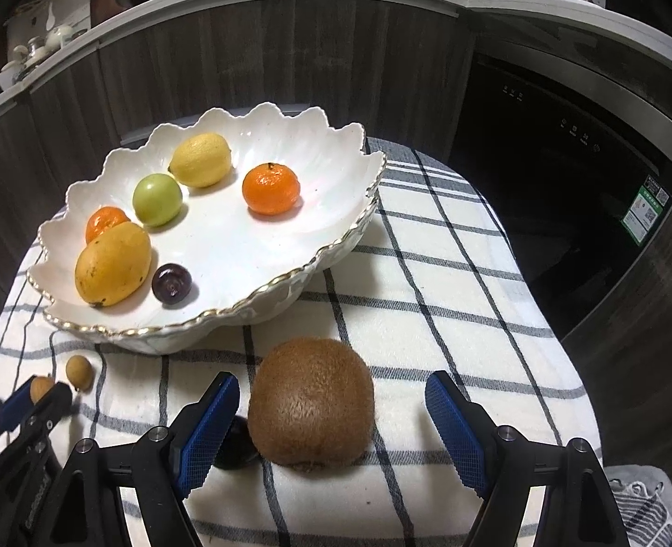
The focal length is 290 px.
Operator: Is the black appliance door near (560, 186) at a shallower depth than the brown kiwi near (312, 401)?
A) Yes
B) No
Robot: B
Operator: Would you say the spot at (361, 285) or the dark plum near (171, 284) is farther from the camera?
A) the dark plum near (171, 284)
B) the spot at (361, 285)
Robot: B
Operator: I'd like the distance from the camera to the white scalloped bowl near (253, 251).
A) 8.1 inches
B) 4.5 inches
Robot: A
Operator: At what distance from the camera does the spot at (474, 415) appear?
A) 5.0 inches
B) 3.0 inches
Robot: B
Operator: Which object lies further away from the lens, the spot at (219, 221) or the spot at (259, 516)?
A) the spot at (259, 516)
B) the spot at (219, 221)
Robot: B
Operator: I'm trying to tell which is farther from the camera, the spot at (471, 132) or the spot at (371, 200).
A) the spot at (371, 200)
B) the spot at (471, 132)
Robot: B
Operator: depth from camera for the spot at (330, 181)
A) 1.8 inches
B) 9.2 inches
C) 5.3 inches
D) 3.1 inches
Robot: B
